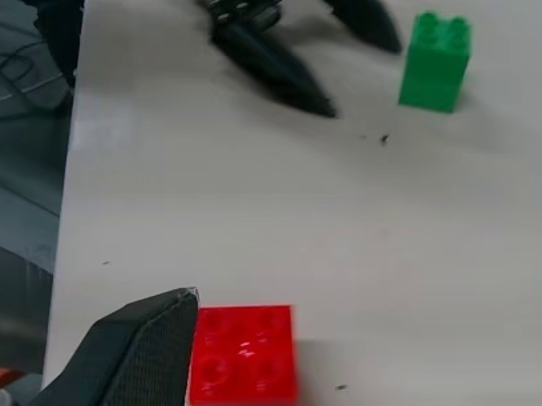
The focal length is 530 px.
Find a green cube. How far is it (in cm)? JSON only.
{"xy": [439, 48], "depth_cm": 25.6}
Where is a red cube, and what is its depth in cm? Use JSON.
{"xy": [245, 389], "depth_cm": 14.6}
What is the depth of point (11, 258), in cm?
43.2
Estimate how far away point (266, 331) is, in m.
0.157
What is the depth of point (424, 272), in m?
0.218
